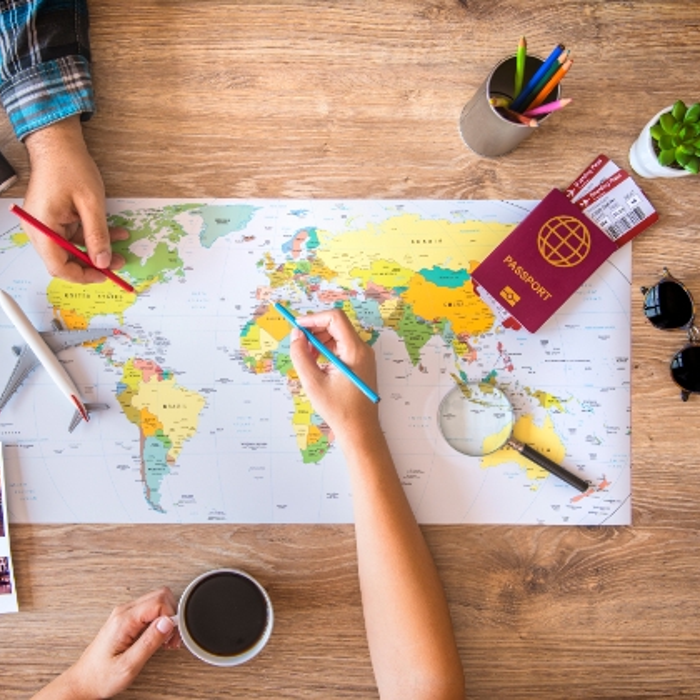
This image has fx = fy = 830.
The true width of the magnifying glass @ [489, 427] is 0.069 m.
Looking through the camera, the red passport cover @ [544, 260] is about 0.848 m away.
The span of the red passport cover @ [544, 260] from edge to edge is 0.089 m.
Taking its longest dimension, the magnifying glass @ [489, 427] measures about 0.176 m.
